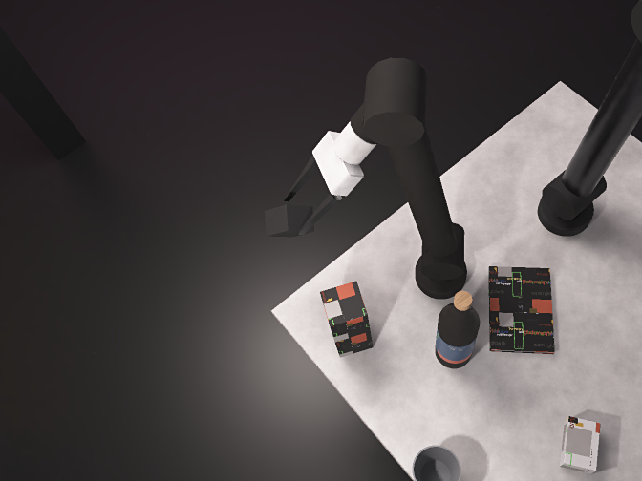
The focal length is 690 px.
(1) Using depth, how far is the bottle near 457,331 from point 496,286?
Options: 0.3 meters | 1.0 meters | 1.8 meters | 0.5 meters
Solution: 0.3 meters
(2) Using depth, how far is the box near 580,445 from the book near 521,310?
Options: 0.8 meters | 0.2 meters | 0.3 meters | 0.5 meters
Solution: 0.3 meters
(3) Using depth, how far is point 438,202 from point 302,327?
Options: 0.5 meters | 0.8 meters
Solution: 0.5 meters
